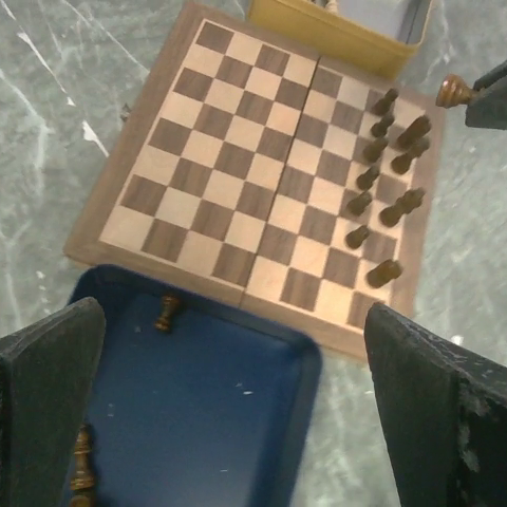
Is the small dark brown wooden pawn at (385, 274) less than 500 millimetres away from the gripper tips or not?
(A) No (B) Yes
(B) Yes
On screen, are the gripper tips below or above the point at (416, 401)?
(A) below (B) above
(B) above
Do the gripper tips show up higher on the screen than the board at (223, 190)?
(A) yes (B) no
(B) no
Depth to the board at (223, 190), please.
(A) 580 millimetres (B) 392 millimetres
(B) 392 millimetres
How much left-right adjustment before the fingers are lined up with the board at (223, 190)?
20 millimetres to the left
